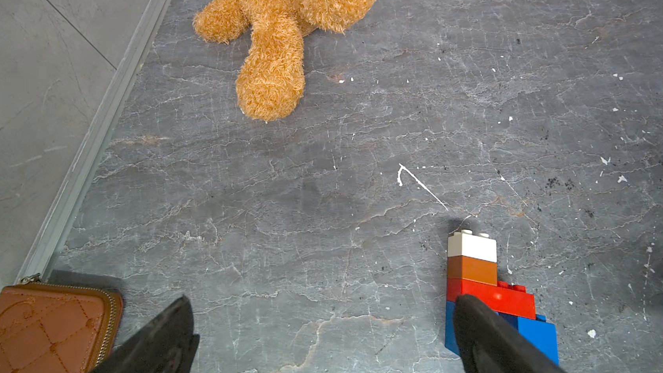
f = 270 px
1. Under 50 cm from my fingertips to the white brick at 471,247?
Yep
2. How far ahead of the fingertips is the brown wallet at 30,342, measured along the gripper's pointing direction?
About 72 mm
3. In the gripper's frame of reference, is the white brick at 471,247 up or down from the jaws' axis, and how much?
85 mm down
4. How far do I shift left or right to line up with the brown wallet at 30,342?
245 mm to the left
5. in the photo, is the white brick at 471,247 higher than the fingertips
Yep
